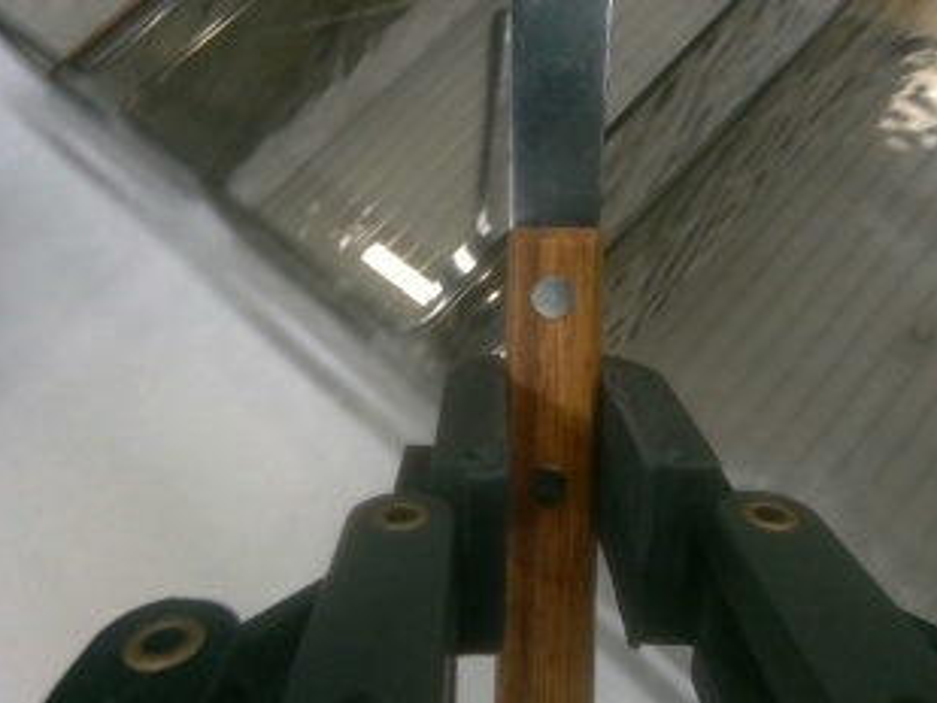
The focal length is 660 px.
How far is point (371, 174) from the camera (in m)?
0.296
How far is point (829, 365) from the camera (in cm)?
22.6
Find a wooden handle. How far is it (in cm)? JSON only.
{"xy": [556, 256], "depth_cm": 9.0}
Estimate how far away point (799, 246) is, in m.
0.246
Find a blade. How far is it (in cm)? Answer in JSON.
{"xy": [550, 65], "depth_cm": 8.8}
